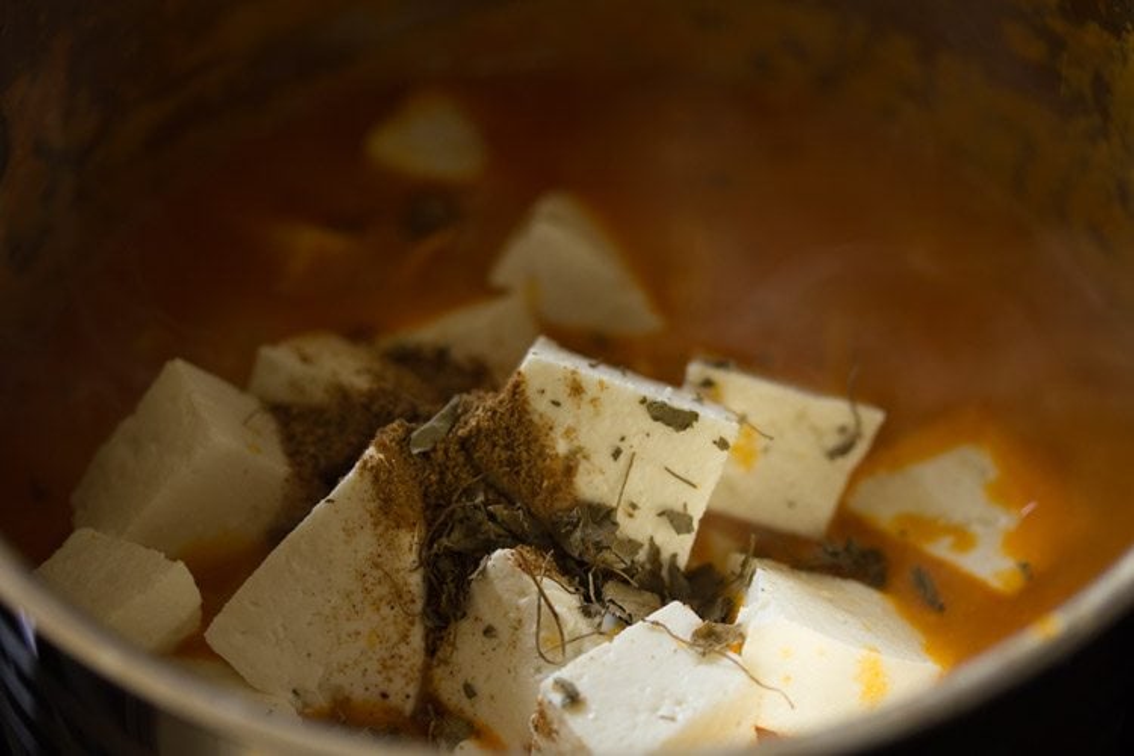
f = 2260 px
Estimate depth: the green dried leaf fragment at x=852, y=563. [cm]
Roughly 25.9 centimeters
Tell me how far into the scene the white paneer cube at x=339, y=596 sits, measured from the camera. [cm]
Roughly 24.1 centimeters
depth of point x=1130, y=38
[cm]
Roughly 25.2 centimeters
Less than 30 centimeters from the camera: is that where point x=201, y=507 is? Write 1 for yes and 0 for no.
1
Guess how far point x=573, y=416 is from the lens. [cm]
Roughly 24.6 centimeters
